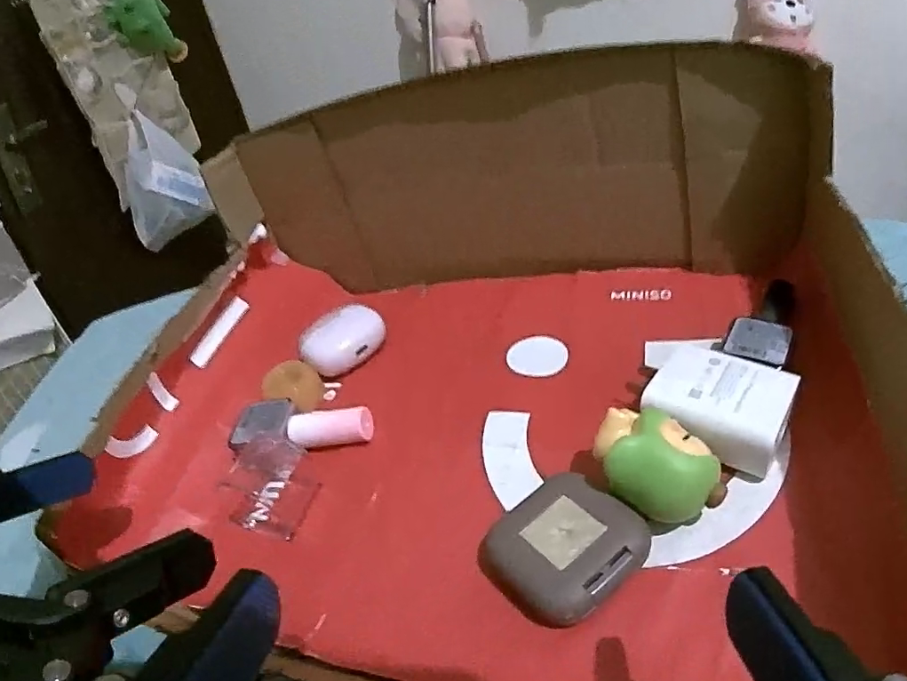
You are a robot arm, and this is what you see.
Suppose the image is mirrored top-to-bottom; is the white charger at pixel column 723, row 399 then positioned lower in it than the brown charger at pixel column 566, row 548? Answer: yes
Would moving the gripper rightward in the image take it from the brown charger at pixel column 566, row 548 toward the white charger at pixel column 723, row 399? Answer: yes
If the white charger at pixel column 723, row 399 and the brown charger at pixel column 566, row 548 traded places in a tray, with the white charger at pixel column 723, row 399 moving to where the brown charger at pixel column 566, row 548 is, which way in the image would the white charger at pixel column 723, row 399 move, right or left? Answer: left
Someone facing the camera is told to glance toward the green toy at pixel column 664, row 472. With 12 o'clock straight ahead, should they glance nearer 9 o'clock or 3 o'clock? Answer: 9 o'clock
